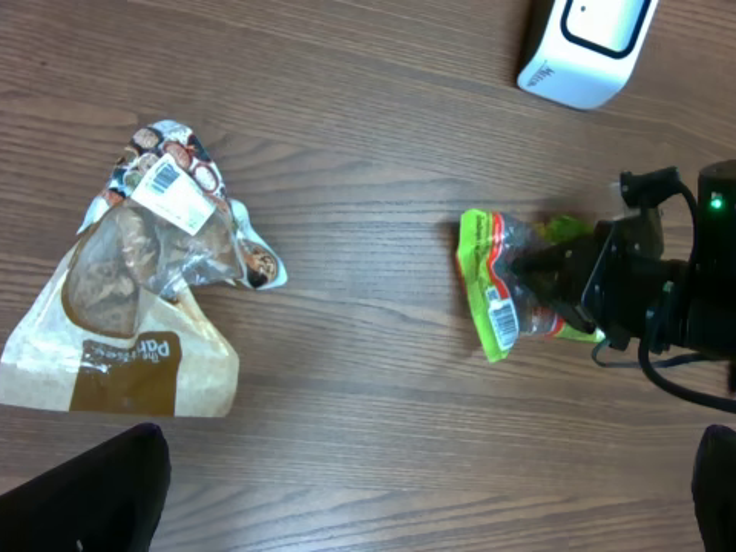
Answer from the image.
[request] Hey, is the packet at <117, 347> within 800 mm of your fingertips right now? Reply YES or NO.
[reply] YES
